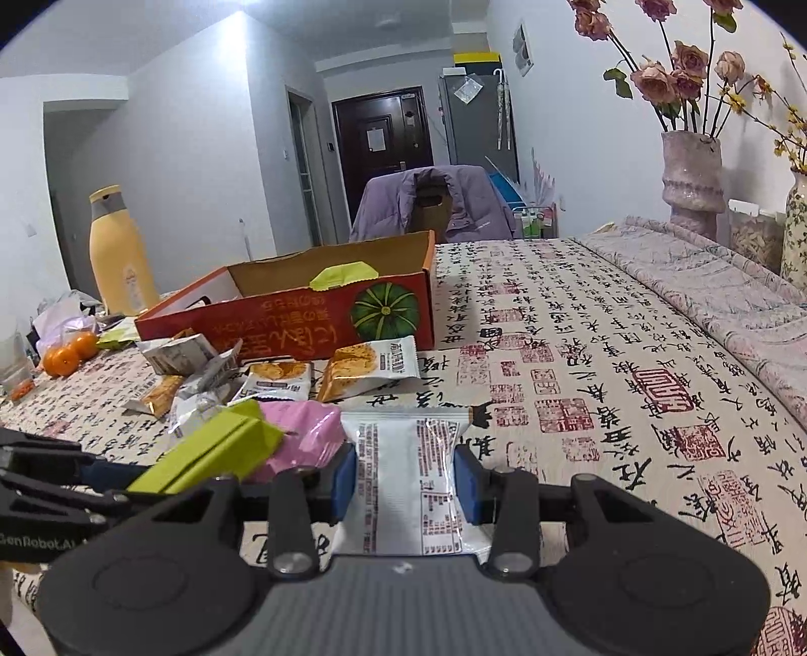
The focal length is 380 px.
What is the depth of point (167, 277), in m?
2.940
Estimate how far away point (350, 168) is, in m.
4.434
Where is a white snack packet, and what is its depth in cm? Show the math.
Position in the image: (357, 370)
Opposite edges: (322, 377), (416, 356)
Span in the image = sqrt((416 - 322)^2 + (377 - 356)^2) = 96 px
True span: about 7.6 cm
Depth = focal length * true span / span in the image = 380 * 7.6 / 96 = 30.1 cm
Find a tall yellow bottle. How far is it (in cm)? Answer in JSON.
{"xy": [124, 278], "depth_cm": 62.6}
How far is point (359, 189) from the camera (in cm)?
456.1
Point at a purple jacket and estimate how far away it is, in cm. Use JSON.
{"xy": [480, 215], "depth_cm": 120.2}
